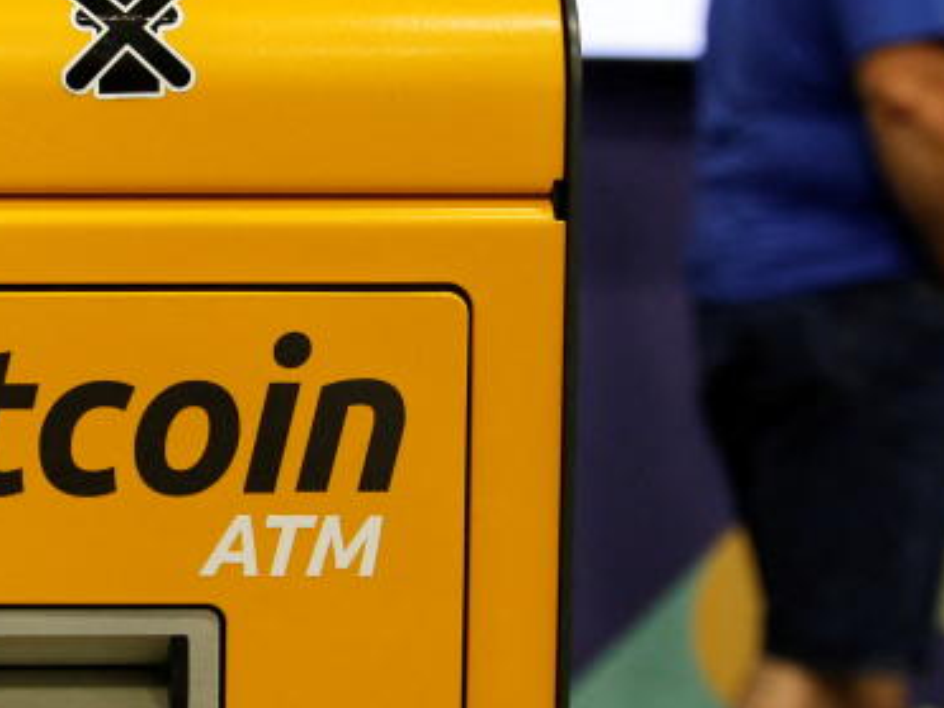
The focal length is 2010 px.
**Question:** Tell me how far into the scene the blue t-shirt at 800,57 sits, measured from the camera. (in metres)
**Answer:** Close to 2.46m.

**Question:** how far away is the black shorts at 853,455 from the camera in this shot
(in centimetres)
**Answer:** I'd estimate 243cm.

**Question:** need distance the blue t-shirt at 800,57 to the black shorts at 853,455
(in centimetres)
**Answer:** 49cm or so.

